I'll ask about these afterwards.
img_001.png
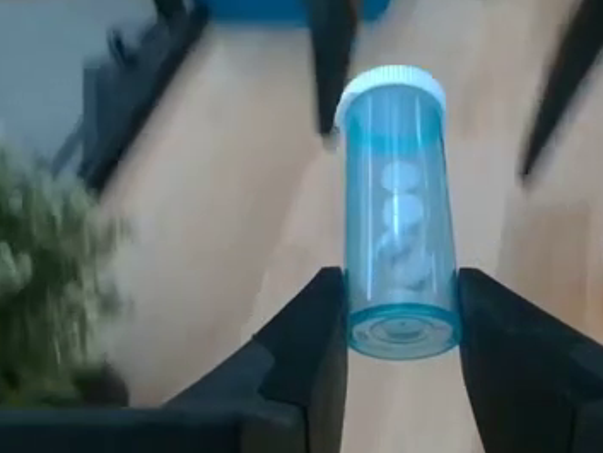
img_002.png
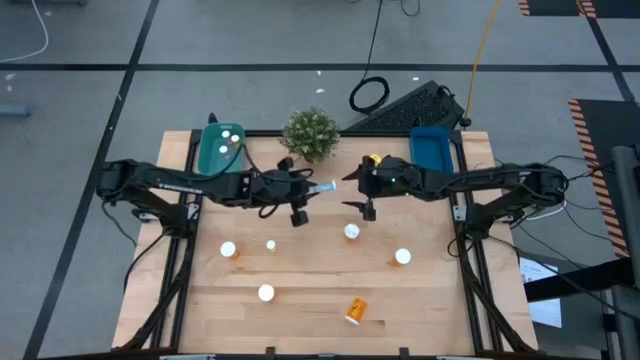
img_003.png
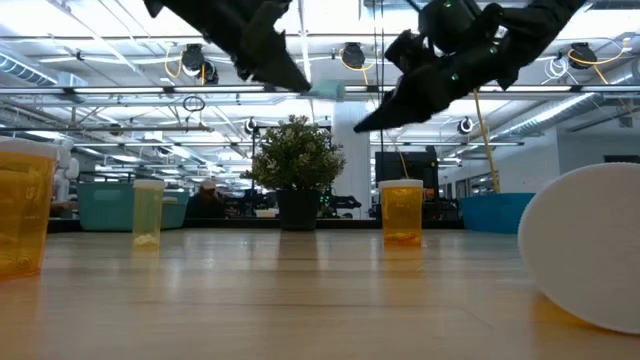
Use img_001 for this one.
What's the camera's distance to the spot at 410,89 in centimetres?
12.4
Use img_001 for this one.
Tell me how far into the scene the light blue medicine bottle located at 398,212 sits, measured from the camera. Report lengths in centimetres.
10.7
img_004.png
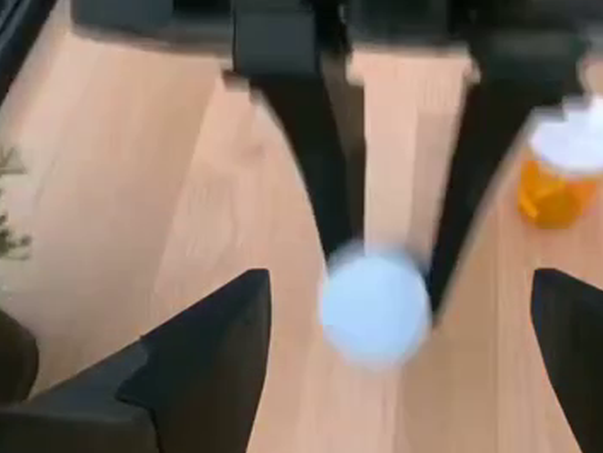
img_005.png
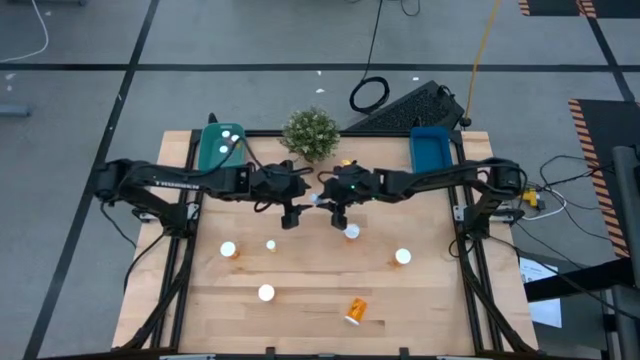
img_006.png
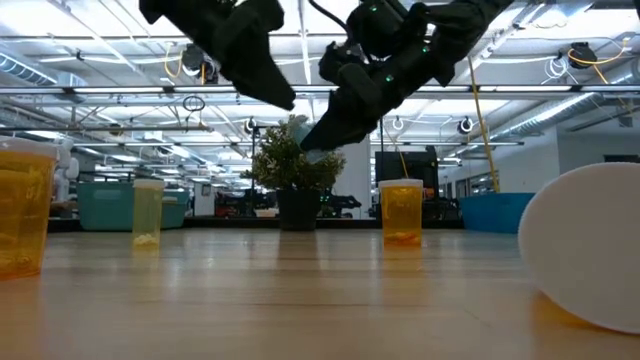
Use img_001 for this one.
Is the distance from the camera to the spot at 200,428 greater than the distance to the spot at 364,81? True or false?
false
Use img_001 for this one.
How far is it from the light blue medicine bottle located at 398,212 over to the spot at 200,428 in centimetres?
7.7
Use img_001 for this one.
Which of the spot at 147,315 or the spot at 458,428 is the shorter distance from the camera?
spot at 458,428
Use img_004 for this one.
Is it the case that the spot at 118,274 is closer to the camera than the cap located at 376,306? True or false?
false
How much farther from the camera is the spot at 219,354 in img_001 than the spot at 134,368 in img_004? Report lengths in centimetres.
26.4
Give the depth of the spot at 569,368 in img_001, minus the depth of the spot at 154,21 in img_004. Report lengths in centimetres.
-8.0
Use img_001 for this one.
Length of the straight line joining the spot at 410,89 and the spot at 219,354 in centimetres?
24.6
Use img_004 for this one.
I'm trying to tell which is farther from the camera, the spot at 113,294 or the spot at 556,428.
spot at 113,294
